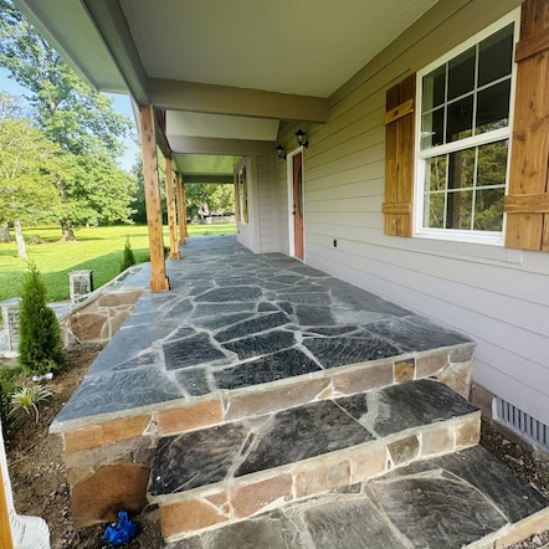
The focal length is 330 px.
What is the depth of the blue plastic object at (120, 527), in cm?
155.4
